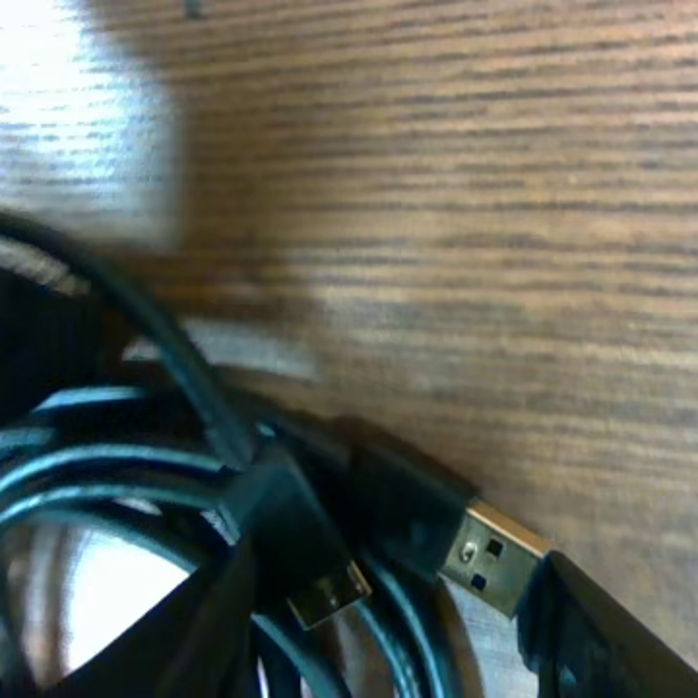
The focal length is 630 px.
Operator: Which object has less sideways clearance from the picture's left border, the USB plug at x=483, y=553 or the smaller plug at x=330, y=594?
(A) the USB plug
(B) the smaller plug
Robot: B
Operator: In standard image pixel coordinates, would the check x(the smaller plug at x=330, y=594) < x(the USB plug at x=483, y=553) pass?
(A) yes
(B) no
Robot: A
